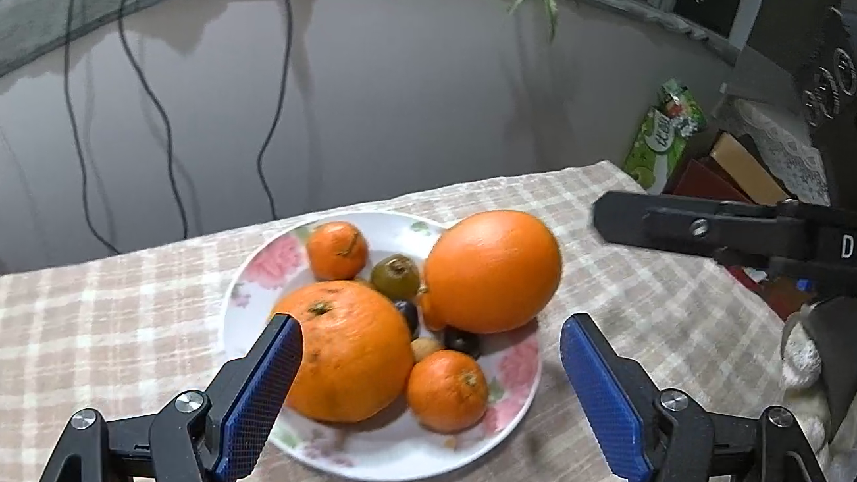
### Estimate the width of the large orange at x=492, y=271: is it above 5 cm? (yes/no)
yes

### The large orange at x=492, y=271 needs to end up where the plate at x=386, y=449 is; how far left/right, up/down and forward/back should it go by the camera's axes?
5.1 cm left, then 8.3 cm down, then 2.7 cm back

### Which is it in the photo: is the dark fruit at x=456, y=339 up or down from the plate at x=386, y=449?
up

